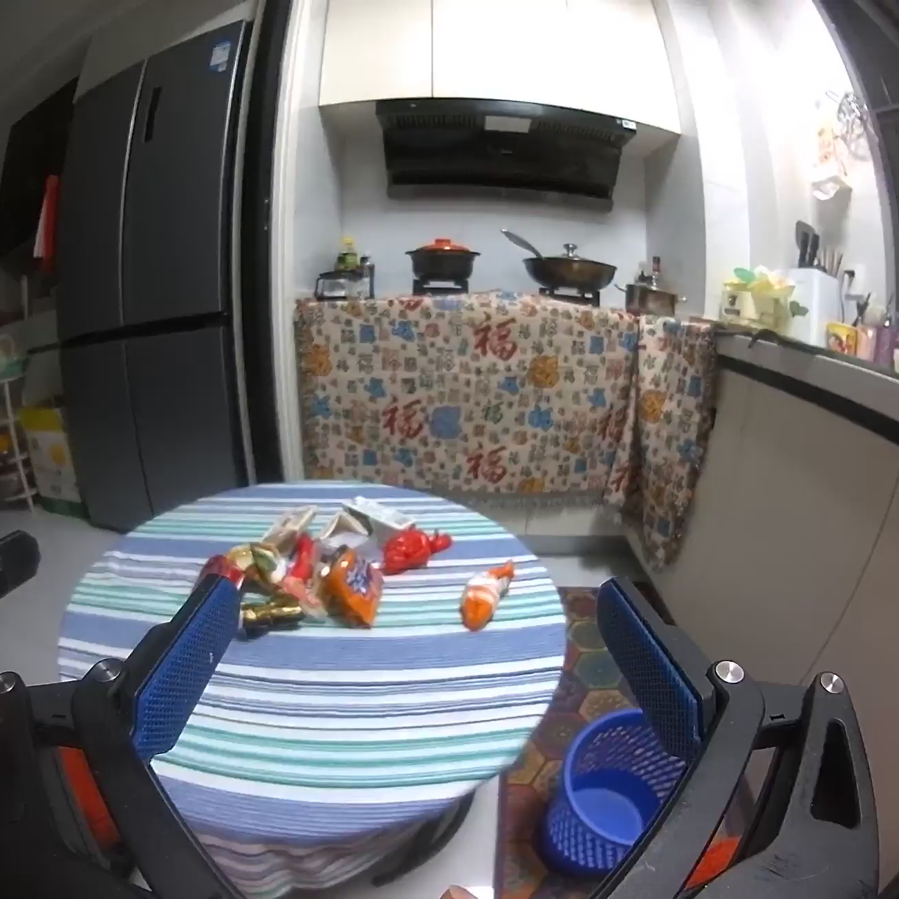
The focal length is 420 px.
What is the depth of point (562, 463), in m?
1.13
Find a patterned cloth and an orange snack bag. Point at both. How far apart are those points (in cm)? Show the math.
Patterned cloth: pixel (528, 397), depth ≈ 107.3 cm
Orange snack bag: pixel (482, 594), depth ≈ 44.4 cm
Gap in the image plane ≈ 37.4 cm
Depth gap = 107.3 − 44.4 = 62.9 cm
Straight-line distance = √(gap in the image plane² + depth gap²) = √(37.4² + 62.9²) = 73.2 cm
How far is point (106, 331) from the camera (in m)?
1.04
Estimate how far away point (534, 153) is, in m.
1.15
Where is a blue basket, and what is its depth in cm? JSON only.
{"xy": [617, 775], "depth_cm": 51.5}
